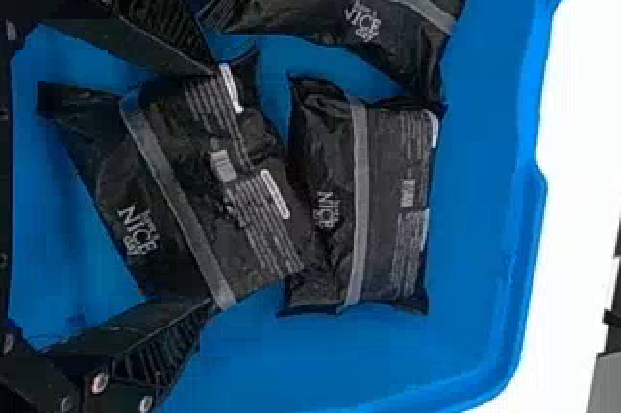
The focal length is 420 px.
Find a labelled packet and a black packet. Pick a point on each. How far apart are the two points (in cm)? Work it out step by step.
Labelled packet: at (377, 6), depth ≈ 18.4 cm
Black packet: at (362, 145), depth ≈ 19.9 cm
Gap in the image plane ≈ 6.0 cm
Depth gap = 19.9 - 18.4 = 1.5 cm
Straight-line distance = √(gap in the image plane² + depth gap²) = √(6.0² + 1.5²) = 6.2 cm
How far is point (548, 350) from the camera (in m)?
0.346
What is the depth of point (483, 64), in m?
0.208
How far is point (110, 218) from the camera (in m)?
0.171
